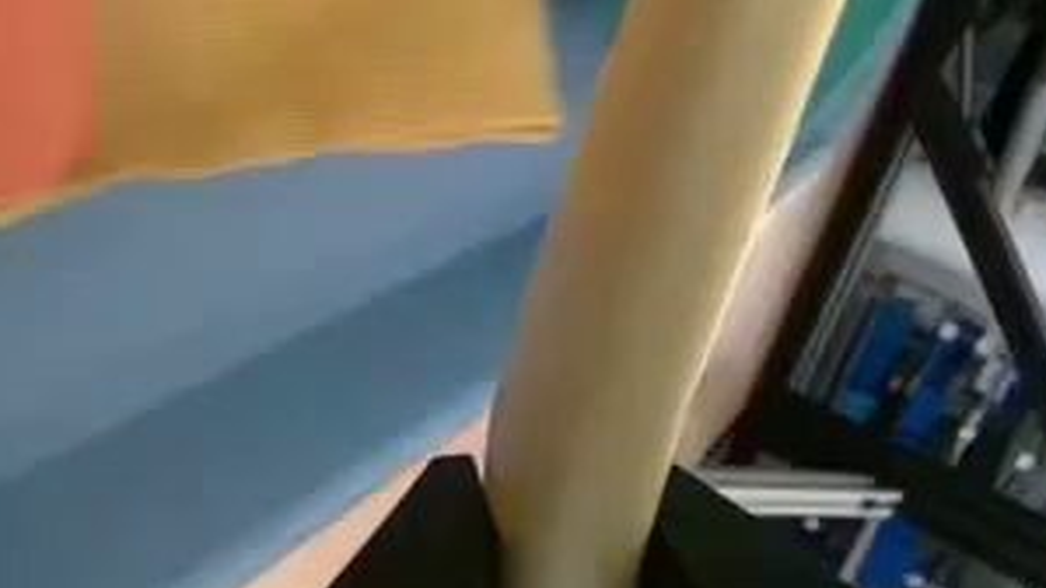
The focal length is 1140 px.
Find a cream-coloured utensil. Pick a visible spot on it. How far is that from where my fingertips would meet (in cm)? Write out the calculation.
Where the fingertips would meet: pixel (541, 493), depth ≈ 11.0 cm
Cream-coloured utensil: pixel (725, 113), depth ≈ 8.0 cm
Ahead = object depth - fingertip depth = 8.0 - 11.0 = -3.0 cm
Right of the fingertips ≈ 1.0 cm
Down from the fingertips ≈ -3.2 cm
Distance = √(ahead² + right² + down²) = √((-3.0)² + 1.0² + (-3.2)²) = 4.5 cm
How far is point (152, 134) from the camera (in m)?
0.12
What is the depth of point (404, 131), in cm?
14.2
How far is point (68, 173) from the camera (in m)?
0.11
